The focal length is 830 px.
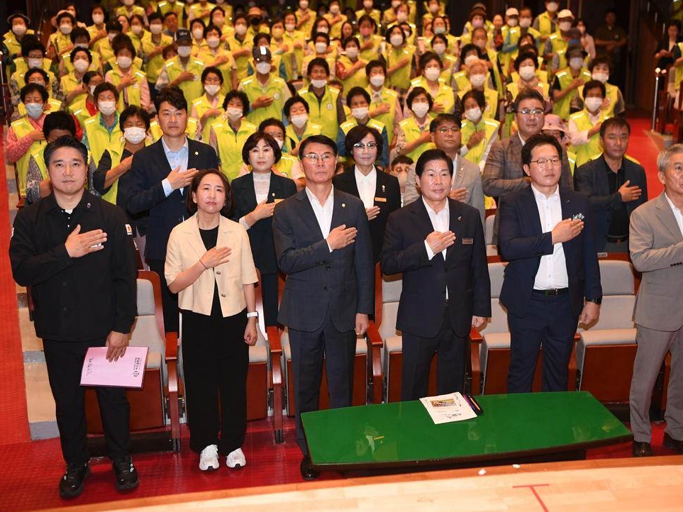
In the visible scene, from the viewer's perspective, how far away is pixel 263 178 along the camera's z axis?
4893mm

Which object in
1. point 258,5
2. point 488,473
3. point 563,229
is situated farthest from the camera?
point 258,5

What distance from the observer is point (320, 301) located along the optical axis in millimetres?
4041

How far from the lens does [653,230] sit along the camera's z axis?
4081mm

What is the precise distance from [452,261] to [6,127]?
24.0 ft

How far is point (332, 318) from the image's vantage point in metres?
4.05

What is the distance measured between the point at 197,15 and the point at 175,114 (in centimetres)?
831

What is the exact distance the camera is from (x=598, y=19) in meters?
14.8

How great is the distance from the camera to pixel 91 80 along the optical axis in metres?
7.69

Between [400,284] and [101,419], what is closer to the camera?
[101,419]

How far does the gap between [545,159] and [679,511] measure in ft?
5.91

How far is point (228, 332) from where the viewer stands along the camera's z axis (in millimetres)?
4044

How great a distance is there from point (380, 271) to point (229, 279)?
1.08m

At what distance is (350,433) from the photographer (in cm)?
352

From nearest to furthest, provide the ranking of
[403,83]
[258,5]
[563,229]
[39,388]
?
[563,229], [39,388], [403,83], [258,5]

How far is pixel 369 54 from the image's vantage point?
1068 cm

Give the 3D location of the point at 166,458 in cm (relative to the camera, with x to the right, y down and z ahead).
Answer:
(-90, 105, 431)

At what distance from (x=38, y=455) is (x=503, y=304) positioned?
99.5 inches

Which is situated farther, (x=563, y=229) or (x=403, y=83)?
(x=403, y=83)

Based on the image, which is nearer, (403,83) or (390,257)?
(390,257)

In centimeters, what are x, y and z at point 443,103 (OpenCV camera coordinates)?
(99, -148, 804)

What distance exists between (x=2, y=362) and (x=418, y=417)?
3009 millimetres

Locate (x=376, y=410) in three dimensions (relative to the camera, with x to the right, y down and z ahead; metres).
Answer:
(0.16, 0.69, 3.72)
